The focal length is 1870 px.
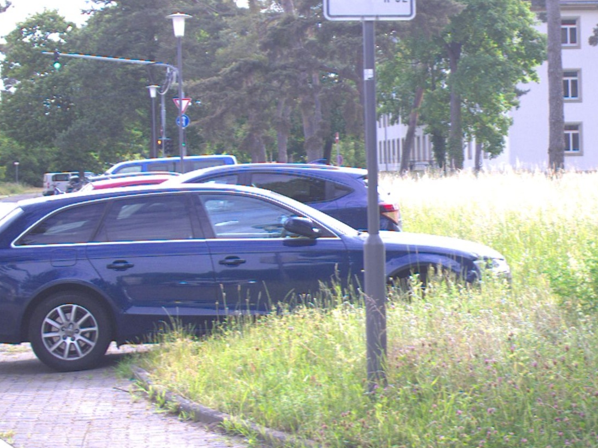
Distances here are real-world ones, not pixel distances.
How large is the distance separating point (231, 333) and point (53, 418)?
2.56 metres

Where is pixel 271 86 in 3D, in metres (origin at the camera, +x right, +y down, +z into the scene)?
(-1.07, -5.32, 73.12)

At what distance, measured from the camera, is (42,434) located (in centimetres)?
1086

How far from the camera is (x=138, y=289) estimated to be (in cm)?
1481

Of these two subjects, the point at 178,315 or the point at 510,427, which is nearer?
the point at 510,427

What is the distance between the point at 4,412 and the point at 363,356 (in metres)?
2.43

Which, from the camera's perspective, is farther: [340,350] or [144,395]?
[144,395]

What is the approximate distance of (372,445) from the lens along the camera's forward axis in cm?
919

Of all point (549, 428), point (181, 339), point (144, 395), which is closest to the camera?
point (549, 428)

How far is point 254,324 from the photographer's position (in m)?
13.0

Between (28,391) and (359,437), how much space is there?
177 inches

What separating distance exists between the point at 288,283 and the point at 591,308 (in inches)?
191

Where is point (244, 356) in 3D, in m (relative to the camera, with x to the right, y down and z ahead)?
(-0.36, 0.86, 12.19)

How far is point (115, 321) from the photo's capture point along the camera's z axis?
14826 millimetres

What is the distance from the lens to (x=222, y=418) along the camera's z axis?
10775mm

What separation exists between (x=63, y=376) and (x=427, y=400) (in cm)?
553

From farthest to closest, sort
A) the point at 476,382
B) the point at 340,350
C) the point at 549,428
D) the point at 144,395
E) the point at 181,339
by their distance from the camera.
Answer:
the point at 181,339, the point at 144,395, the point at 340,350, the point at 476,382, the point at 549,428

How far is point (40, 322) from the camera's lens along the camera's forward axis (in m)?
15.0

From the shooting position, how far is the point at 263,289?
48.7 ft

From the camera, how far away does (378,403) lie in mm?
9774

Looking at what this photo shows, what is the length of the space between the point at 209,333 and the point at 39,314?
1431 millimetres

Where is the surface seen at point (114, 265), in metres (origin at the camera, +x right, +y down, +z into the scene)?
(-1.46, 0.33, 14.87)
